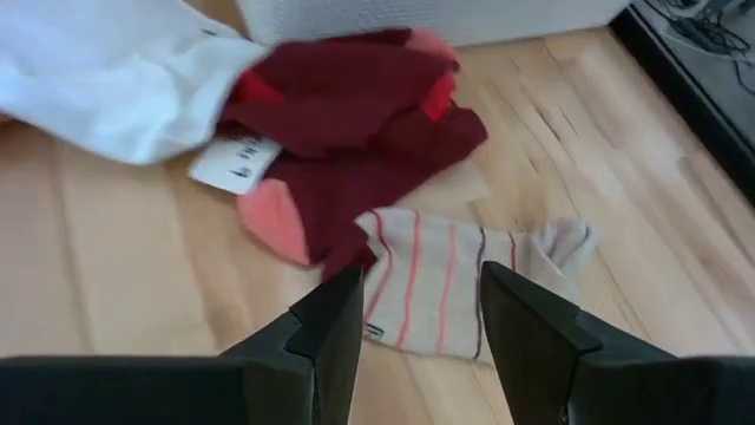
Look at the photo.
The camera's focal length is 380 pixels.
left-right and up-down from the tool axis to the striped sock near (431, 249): 1.5 cm to the right and 3.2 cm down
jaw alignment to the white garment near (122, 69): 14.1 cm to the left and 5.8 cm up
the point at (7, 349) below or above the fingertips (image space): Below
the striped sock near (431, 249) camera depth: 20.0 cm
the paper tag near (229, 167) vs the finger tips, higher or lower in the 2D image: Higher
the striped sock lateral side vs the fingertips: Right
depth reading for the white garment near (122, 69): 19.0 cm
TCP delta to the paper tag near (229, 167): 8.8 cm to the left, 1.1 cm up and 9.3 cm forward
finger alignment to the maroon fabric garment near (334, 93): 3.7 cm to the left and 4.4 cm up
